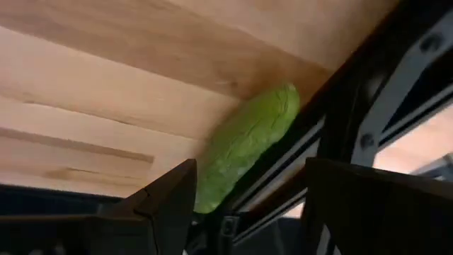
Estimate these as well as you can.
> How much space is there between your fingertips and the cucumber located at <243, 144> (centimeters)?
4.4 centimeters from the fingertips.
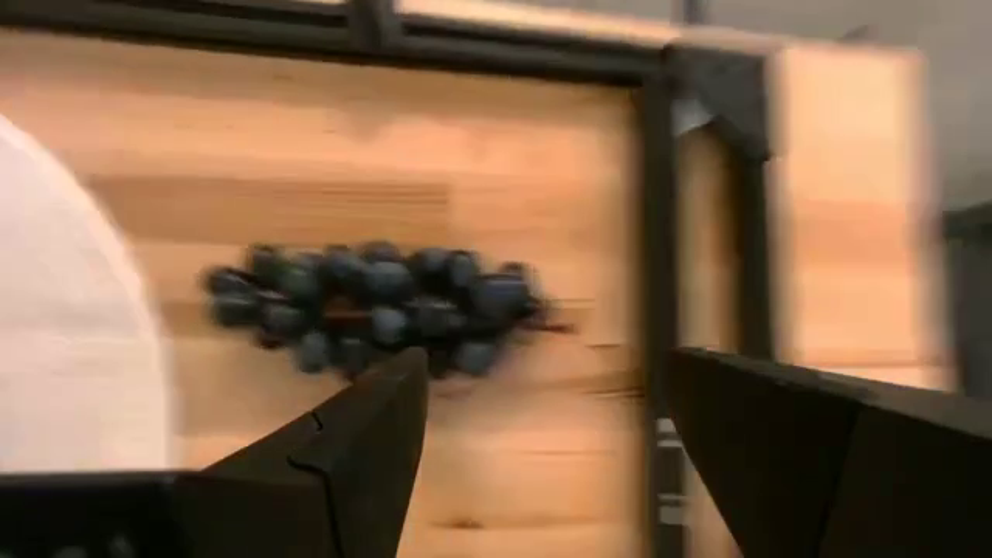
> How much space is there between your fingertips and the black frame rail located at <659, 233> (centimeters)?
17.4 centimeters from the fingertips.
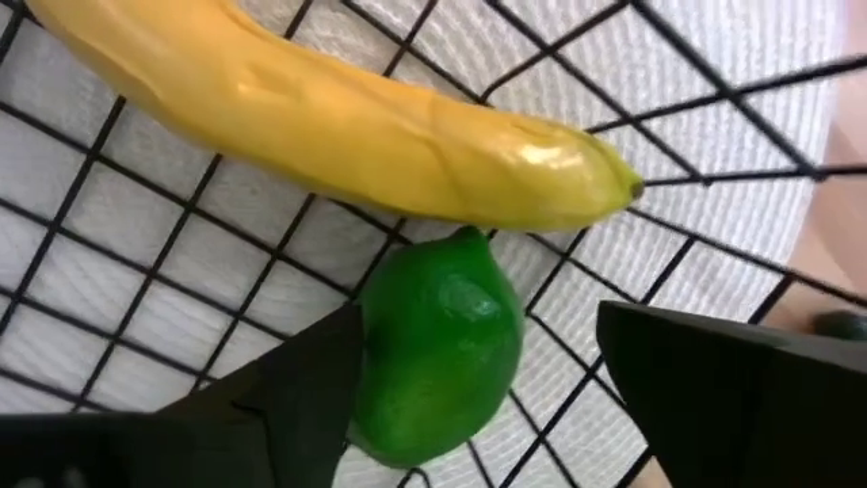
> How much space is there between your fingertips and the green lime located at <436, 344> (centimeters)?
1.3 centimeters from the fingertips.
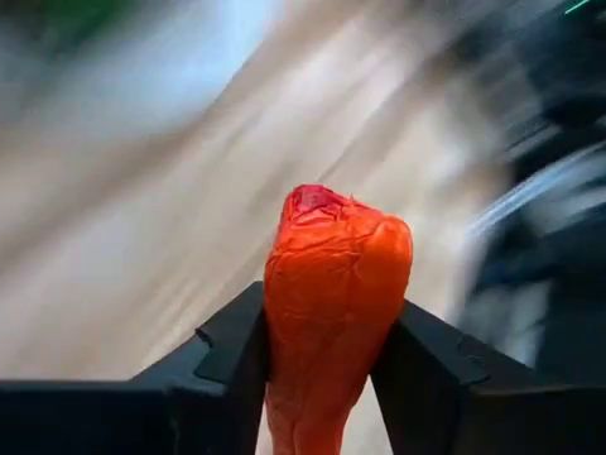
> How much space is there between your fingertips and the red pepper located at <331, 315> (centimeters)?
3.0 centimeters from the fingertips.
